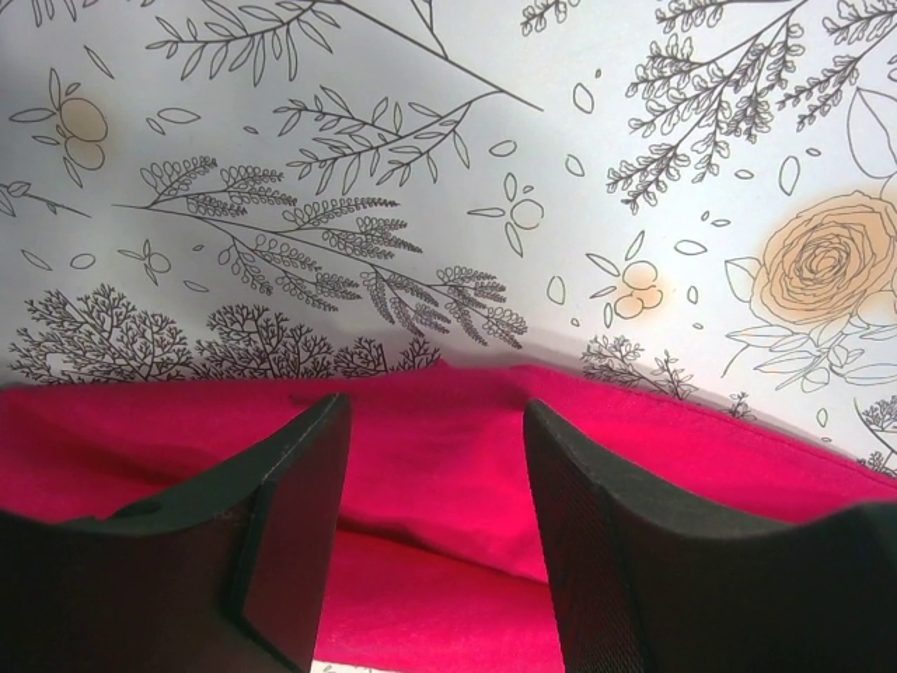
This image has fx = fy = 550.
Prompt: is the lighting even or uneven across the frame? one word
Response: Uneven

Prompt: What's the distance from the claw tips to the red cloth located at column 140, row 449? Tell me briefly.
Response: The fingertips are 9.1 centimeters from the red cloth located at column 140, row 449.

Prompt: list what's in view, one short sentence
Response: Two dark gripper fingers, a red cloth and a white surface printed with leaves, branches and flowers.

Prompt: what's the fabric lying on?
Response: a white surface with a botanical print

